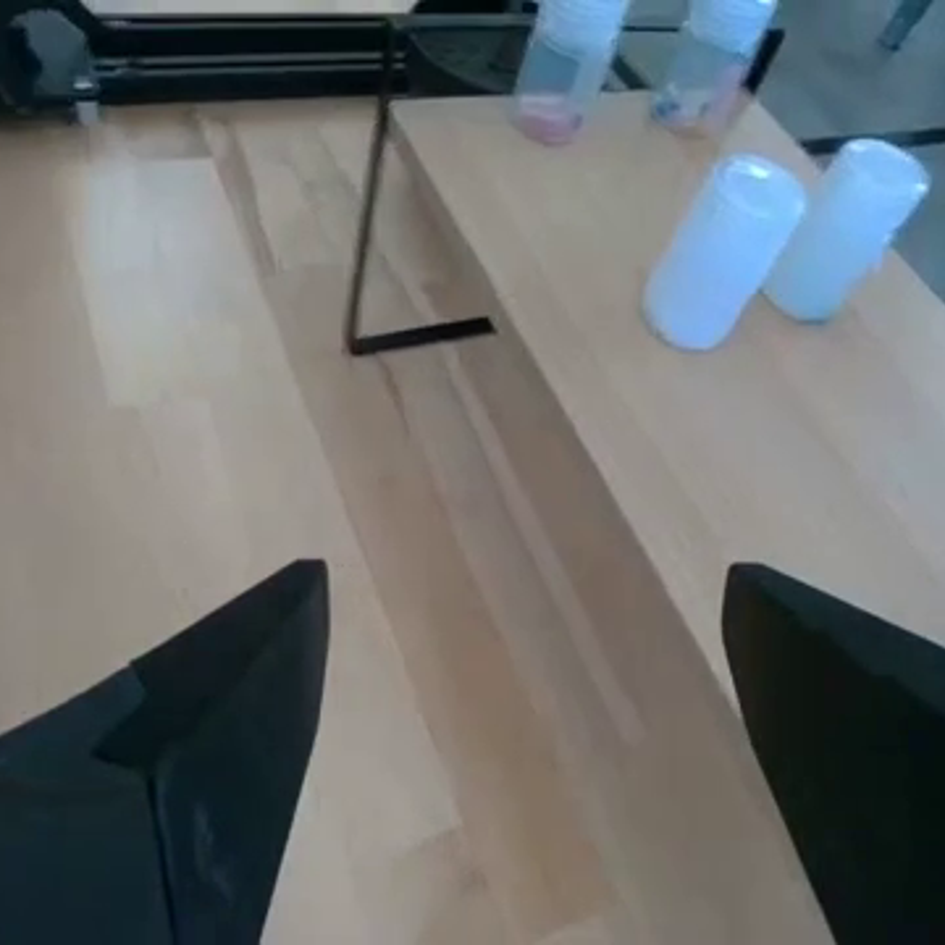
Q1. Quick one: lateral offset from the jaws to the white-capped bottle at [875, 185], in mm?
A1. 137 mm to the right.

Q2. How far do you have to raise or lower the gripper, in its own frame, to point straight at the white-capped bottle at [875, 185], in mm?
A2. 43 mm up.

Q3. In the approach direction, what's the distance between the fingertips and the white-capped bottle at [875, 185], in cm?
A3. About 21 cm.

